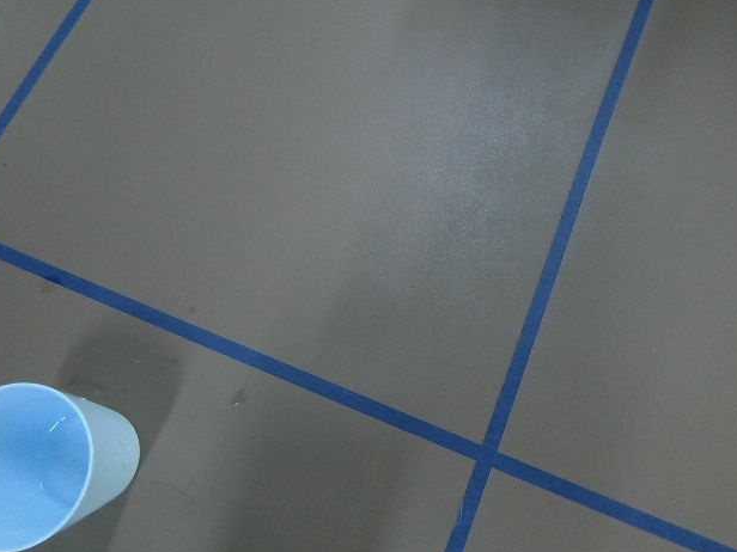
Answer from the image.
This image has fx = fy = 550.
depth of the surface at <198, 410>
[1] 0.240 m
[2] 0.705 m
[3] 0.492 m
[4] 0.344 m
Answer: 4
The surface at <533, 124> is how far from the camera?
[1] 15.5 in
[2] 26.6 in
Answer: 1
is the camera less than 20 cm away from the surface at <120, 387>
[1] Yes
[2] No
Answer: 2
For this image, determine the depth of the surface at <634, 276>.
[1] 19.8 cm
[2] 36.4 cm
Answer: 2
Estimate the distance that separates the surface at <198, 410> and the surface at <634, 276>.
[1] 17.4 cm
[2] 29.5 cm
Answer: 2
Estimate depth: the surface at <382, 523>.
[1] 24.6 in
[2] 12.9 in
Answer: 2
